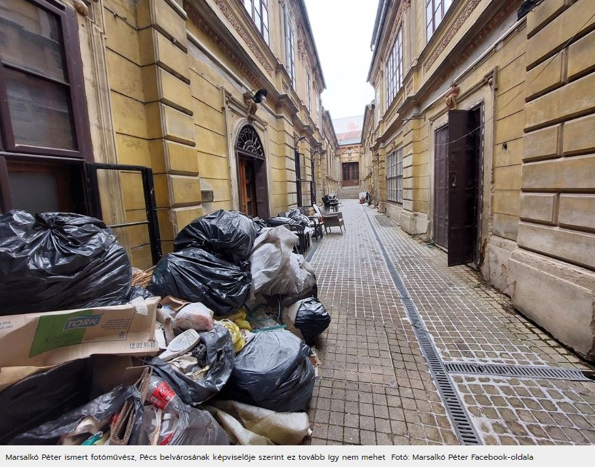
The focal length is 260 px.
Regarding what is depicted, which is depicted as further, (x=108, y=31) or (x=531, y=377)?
(x=108, y=31)

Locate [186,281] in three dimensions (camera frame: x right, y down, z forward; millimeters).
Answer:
(-935, 407, 2184)

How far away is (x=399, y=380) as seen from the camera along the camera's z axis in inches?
86.1

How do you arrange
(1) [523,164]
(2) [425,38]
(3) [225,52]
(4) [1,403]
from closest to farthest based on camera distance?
(4) [1,403] → (1) [523,164] → (3) [225,52] → (2) [425,38]

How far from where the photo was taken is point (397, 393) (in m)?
2.04

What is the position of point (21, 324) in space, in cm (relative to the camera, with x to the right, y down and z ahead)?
(-123, 41, 116)

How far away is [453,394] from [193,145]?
396 centimetres

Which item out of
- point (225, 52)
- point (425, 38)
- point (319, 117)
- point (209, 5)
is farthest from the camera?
point (319, 117)

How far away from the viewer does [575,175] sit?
8.14 feet

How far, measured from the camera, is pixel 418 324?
10.1 feet

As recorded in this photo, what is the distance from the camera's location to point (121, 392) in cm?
124

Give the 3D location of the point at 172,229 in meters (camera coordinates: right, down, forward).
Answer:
(-1.57, -0.05, 3.25)

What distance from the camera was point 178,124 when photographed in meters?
3.29

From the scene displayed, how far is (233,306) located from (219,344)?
1.60 ft

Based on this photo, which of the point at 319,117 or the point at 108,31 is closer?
the point at 108,31

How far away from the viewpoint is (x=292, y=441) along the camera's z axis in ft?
5.35

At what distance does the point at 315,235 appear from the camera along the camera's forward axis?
7883 millimetres

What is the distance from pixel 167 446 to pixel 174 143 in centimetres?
309

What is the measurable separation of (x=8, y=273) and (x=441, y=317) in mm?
3837

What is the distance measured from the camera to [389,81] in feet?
37.4

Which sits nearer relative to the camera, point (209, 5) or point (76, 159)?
point (76, 159)

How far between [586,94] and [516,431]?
2912 millimetres

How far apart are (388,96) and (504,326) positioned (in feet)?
38.5
